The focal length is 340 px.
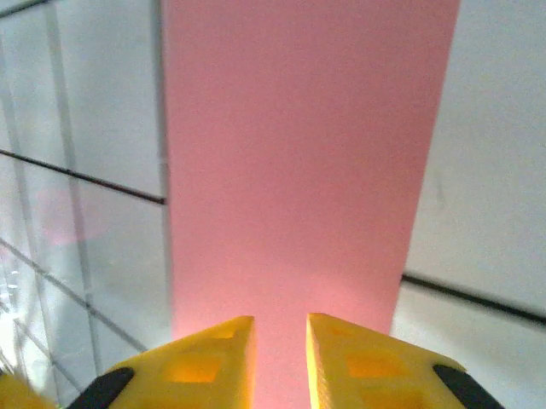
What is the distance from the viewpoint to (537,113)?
7.0 cm

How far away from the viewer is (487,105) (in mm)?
75

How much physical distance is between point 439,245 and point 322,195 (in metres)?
0.036

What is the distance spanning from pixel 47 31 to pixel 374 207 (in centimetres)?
21.4

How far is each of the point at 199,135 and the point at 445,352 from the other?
0.366 ft

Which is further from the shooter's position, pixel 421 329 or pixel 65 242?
pixel 65 242

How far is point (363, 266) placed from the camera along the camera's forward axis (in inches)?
4.02

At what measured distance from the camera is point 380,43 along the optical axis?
0.085 m

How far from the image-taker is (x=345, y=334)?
0.076 m

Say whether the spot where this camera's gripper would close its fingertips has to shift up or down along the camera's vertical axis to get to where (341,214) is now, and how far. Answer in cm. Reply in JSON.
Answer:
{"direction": "up", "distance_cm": 3.3}

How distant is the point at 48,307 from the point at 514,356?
1.160 feet

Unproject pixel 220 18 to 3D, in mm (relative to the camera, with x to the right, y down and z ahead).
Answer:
(-18, -65, 115)

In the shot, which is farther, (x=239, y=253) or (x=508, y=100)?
(x=239, y=253)

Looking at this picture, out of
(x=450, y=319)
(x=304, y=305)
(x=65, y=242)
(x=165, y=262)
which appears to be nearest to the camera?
(x=450, y=319)

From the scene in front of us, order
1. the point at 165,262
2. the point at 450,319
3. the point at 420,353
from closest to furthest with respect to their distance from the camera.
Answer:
the point at 420,353, the point at 450,319, the point at 165,262

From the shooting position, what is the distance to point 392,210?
0.093 metres

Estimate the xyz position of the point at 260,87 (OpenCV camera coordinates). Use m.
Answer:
(-0.004, -0.040, 0.111)

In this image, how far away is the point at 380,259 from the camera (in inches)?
3.87

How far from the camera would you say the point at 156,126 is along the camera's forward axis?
15.0cm

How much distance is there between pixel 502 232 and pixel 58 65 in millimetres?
231

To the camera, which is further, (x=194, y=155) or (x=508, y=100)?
(x=194, y=155)

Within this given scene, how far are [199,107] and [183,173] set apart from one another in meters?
0.030

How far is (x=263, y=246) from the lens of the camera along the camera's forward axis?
126 millimetres

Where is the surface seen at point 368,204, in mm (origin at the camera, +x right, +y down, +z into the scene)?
(28, -1, 97)

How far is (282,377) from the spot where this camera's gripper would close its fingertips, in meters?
0.054

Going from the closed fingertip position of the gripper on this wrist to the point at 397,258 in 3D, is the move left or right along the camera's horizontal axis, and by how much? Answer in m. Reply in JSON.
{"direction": "right", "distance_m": 0.033}

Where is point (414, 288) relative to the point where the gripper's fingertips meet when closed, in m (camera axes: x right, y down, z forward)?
(0.038, -0.012, 0.001)
